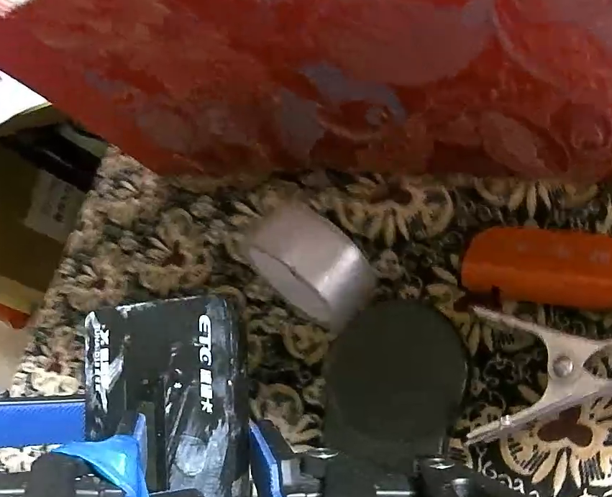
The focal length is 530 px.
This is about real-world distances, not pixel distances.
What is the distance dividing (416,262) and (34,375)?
20.5cm

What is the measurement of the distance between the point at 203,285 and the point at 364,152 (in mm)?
88

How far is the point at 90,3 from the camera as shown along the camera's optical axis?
12.8 centimetres

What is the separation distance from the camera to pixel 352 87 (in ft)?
0.48

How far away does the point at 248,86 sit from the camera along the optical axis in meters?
0.16

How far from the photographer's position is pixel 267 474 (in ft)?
0.33

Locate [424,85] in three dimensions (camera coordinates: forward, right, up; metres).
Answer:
(0.139, 0.033, 0.044)

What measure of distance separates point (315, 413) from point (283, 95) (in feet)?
0.34

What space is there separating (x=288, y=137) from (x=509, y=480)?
130 mm

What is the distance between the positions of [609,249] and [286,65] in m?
0.11

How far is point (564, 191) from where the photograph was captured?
0.525 feet

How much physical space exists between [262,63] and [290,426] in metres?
0.12

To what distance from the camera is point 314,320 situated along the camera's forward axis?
18.3 centimetres

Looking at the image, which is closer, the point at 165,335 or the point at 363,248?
the point at 165,335

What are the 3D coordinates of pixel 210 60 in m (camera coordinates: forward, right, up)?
(0.148, -0.026, 0.055)

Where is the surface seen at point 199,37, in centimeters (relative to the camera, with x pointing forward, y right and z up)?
(13.7, -2.7, 5.8)

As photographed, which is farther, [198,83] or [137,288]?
[137,288]

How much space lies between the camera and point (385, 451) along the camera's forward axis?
0.15m

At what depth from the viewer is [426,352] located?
0.500 feet

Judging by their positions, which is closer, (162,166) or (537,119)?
(537,119)

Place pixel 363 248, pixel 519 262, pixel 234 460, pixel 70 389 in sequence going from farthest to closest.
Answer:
pixel 70 389, pixel 363 248, pixel 519 262, pixel 234 460

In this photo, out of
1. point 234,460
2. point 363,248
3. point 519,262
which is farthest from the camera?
point 363,248

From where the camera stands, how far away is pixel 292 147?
0.19 metres
